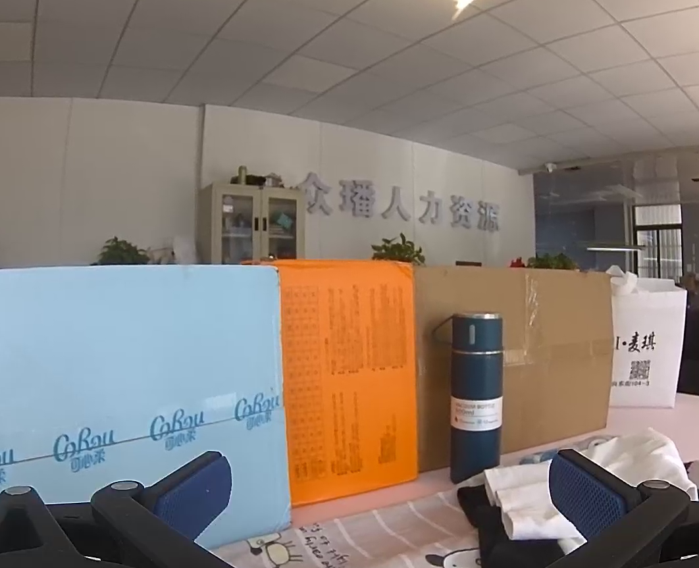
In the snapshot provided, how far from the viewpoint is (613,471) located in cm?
43.9

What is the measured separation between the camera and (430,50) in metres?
3.170

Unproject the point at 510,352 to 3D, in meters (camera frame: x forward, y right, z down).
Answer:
(0.689, 0.235, 0.098)

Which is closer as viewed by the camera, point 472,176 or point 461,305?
point 461,305

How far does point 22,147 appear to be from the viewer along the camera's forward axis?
3228 mm

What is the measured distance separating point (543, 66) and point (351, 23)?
148.9 cm

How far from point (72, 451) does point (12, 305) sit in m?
0.120

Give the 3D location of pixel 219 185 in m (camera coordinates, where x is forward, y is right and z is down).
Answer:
(3.818, -1.047, -0.803)

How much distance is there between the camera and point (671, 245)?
5641mm

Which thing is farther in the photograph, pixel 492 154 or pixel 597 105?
pixel 492 154

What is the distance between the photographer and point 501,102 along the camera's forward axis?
13.277 feet

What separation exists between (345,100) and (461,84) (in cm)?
103.3

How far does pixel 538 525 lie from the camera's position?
37.0cm

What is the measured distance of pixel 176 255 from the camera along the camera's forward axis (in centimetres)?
383.6

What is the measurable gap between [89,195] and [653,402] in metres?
3.995

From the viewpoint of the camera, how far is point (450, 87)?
3.798 m

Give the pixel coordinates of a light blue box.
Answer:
[61, 403]

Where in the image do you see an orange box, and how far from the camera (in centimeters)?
(351,384), 57.8 centimeters

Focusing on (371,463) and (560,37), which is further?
(560,37)
